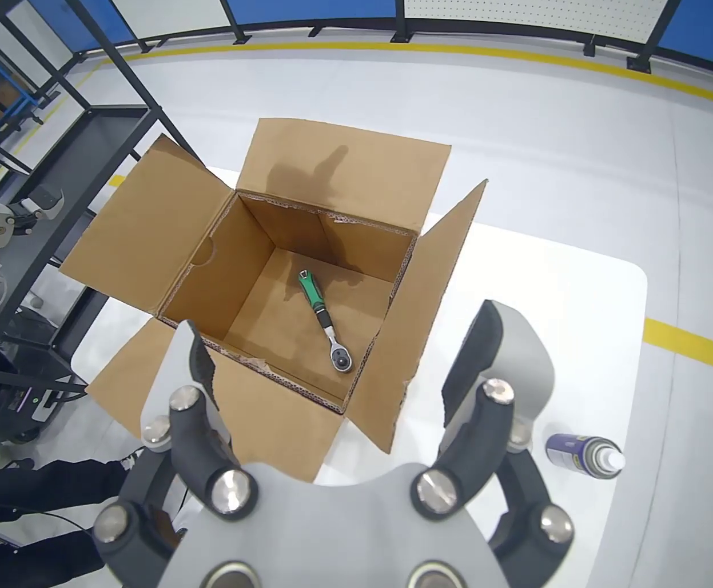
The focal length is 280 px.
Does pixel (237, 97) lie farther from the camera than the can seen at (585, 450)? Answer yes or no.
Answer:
yes
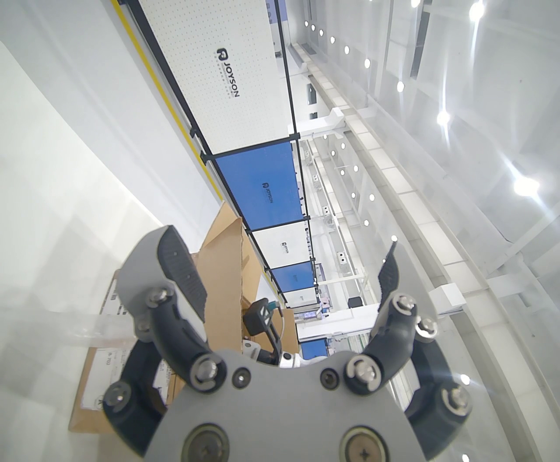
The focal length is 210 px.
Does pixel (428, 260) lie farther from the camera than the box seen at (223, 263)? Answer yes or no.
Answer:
yes
